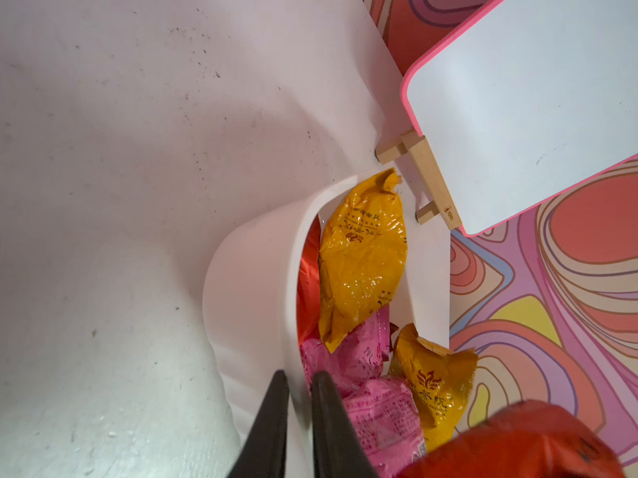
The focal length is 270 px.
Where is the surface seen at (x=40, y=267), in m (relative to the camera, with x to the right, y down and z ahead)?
(-0.108, 0.010, 0.096)

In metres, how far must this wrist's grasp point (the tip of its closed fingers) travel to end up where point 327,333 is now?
0.09

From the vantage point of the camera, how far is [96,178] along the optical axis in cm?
11.0

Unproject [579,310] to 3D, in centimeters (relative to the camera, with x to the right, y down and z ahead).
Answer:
(49.0, 12.6, 54.7)

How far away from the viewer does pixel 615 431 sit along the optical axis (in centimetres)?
48.9

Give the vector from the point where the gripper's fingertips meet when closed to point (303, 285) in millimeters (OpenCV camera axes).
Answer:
(-2, -23, 65)

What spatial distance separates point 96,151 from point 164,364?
10.0cm

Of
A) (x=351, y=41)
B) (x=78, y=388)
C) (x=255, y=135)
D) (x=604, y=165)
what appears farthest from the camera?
(x=604, y=165)

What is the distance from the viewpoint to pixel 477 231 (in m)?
0.49

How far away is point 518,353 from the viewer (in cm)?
58.3

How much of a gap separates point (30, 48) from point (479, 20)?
11.98 inches

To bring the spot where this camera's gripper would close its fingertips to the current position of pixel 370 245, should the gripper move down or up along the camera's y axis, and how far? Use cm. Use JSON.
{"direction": "up", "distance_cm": 4.6}

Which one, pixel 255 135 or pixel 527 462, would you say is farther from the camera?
pixel 255 135

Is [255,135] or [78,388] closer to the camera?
[78,388]

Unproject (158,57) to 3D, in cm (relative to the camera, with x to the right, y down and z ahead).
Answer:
(-8.4, -8.9, 13.3)

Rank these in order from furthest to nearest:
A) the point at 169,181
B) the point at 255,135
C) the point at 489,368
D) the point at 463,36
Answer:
the point at 489,368 > the point at 463,36 > the point at 255,135 > the point at 169,181

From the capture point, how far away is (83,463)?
0.10 meters

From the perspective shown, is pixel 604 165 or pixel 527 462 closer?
pixel 527 462

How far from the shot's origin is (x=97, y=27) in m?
0.11

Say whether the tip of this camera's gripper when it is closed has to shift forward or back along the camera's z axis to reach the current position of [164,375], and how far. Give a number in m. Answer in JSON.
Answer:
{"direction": "forward", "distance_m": 0.036}

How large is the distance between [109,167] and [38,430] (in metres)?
0.10

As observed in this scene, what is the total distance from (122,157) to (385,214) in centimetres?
14.8

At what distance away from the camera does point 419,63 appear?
252mm

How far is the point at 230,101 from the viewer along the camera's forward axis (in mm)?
168

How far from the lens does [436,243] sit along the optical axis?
1.767ft

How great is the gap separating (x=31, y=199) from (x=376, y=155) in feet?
1.02

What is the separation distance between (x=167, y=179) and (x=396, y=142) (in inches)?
10.56
